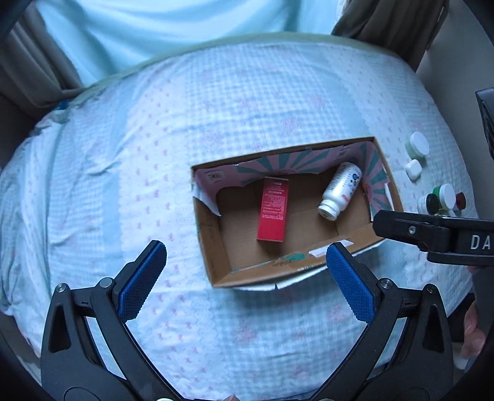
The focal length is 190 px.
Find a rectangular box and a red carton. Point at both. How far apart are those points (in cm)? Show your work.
Rectangular box: pixel (237, 259), depth: about 31.7 cm
Red carton: pixel (275, 192), depth: about 31.0 cm
Difference in the image plane: about 13.3 cm
Depth difference = 31.7 - 31.0 = 0.7 cm
Straight-line distance = sqrt(difference in the image plane^2 + depth difference^2) = sqrt(13.3^2 + 0.7^2) = 13.3 cm
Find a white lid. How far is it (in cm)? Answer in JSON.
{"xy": [328, 209], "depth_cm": 29.9}
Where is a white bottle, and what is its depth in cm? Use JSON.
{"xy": [337, 196], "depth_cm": 29.7}
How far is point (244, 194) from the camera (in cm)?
34.7
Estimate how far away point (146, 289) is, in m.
0.08
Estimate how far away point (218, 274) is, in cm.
24.3
